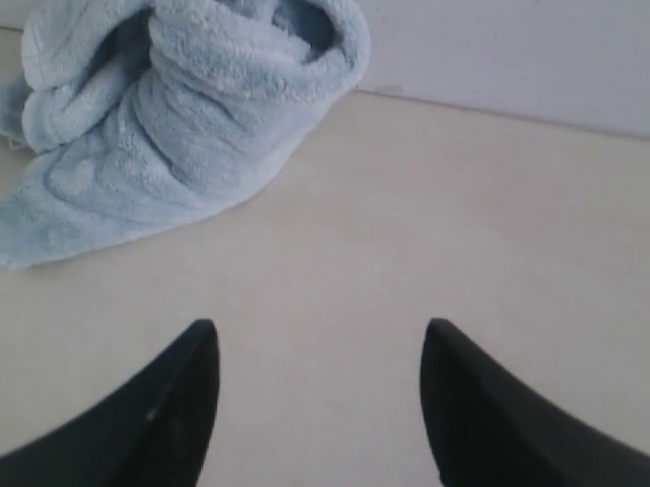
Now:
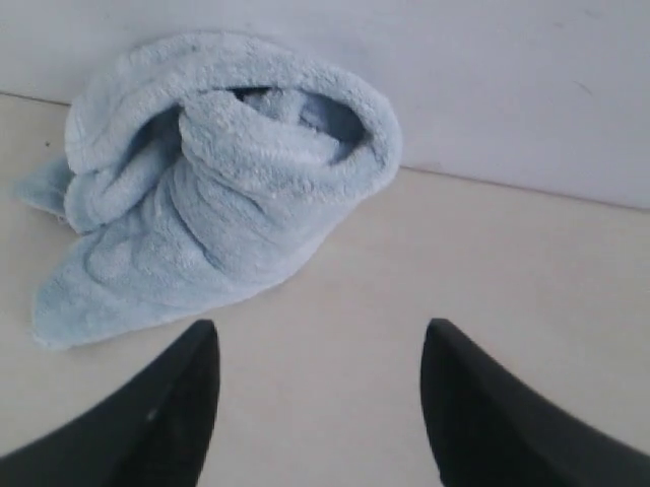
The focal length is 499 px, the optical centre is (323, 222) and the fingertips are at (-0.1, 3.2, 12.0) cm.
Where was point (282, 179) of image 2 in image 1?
[256, 77]
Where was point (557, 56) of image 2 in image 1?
out of view
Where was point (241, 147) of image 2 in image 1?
[215, 44]
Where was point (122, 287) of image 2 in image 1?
[85, 203]
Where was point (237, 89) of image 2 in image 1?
out of view
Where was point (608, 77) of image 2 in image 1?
out of view
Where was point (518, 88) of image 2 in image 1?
out of view
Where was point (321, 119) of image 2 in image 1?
[292, 23]
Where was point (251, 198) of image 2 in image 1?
[222, 103]
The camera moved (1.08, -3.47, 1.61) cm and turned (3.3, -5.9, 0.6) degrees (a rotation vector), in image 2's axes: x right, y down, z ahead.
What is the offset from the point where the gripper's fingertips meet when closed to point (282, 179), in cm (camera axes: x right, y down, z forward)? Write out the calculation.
Match in image 1: (256, 77)
Lens distortion: small
Without the rotation = (256, 77) rotated by (-3.3, 5.9, -0.6) degrees = (307, 109)
Shift in y = 109 - 179 = -70 px
Pixels from centre = 109 - 222 = -113 px
Depth = (focal length · move down - pixels from centre · move ahead) / shift = (499 · (-3.47) - (-113) · 1.61) / (-70) = (-1731.53 - (-181.93)) / (-70) = -1549.6 / (-70) = 22.1 cm
Right of the camera = (x - centre x) · depth / focal length = (282 - 323) · 22.1 / 499 = -1.8 cm
Down from the camera = (y - centre y) · depth / focal length = (179 - 222) · 22.1 / 499 = -1.9 cm
Offset = (right, down, depth) - fingertips = (-1.8, -1.9, 22.1) - (-0.1, 3.2, 12.0) = (-1.7, -5.1, 10.1) cm
Between the fingers? no
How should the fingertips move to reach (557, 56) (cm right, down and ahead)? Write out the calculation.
Match in image 1: out of view, so can't triangulate
Estimated depth ≈ 20.2 cm
Right of the camera ≈ 9.3 cm
Down from the camera ≈ -6.6 cm
Offset = (right, down, depth) - fingertips = (9.3, -6.6, 20.2) - (-0.1, 3.2, 12.0) = (9.4, -9.8, 8.2) cm
Between the fingers? no
